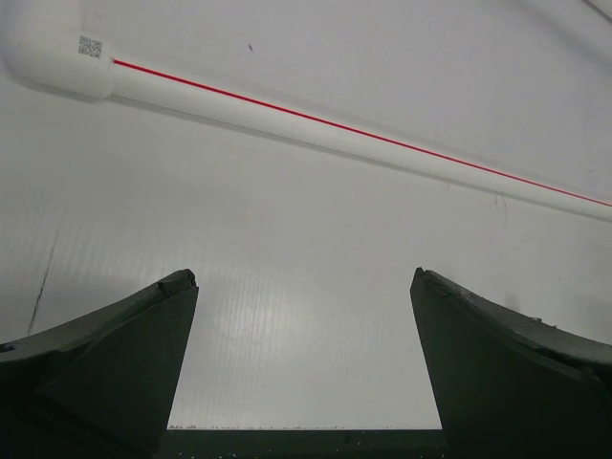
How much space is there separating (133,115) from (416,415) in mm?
315

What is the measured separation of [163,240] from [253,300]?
72 mm

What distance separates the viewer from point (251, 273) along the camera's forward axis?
262mm

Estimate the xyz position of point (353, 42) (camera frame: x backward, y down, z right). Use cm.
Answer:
(-34.2, -17.7, 4.1)

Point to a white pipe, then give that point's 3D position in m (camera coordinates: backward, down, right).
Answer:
(363, 139), at (-0.303, -0.078, 0.045)

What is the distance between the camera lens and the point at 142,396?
10.2 cm

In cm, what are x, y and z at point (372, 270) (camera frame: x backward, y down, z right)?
(-31.4, 2.9, 5.3)

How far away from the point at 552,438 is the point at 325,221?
0.237 metres

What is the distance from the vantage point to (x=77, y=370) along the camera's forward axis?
0.073 m

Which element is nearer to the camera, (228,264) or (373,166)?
(228,264)

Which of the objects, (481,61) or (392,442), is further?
(481,61)

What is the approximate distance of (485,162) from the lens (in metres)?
0.416

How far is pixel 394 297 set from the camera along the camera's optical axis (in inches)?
12.64

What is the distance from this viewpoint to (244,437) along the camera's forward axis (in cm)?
24.5

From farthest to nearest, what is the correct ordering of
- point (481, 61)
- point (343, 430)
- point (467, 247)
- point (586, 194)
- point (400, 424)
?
1. point (586, 194)
2. point (481, 61)
3. point (467, 247)
4. point (400, 424)
5. point (343, 430)

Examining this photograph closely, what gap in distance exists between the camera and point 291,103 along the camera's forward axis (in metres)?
0.297

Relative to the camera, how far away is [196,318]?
239 millimetres

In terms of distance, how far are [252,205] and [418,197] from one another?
166 millimetres
